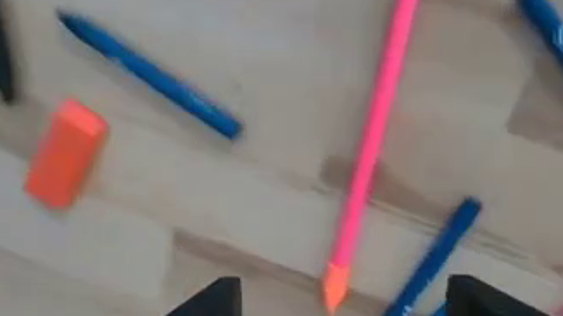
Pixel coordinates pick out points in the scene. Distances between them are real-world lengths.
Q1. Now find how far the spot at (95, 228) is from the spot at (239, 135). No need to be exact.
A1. 0.09 meters

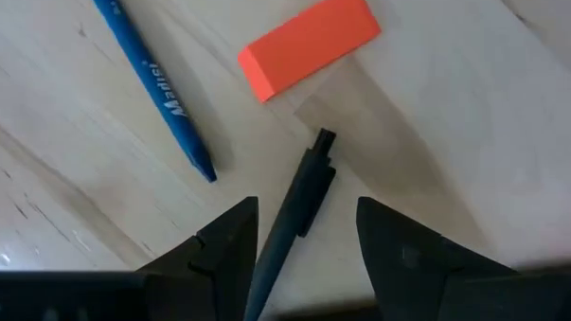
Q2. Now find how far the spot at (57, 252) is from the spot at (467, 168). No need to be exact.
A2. 0.17 meters

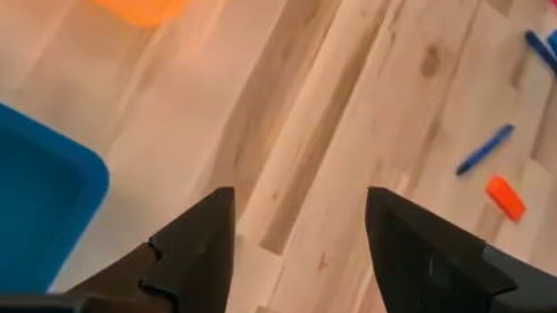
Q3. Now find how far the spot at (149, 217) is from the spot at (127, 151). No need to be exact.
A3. 0.05 meters

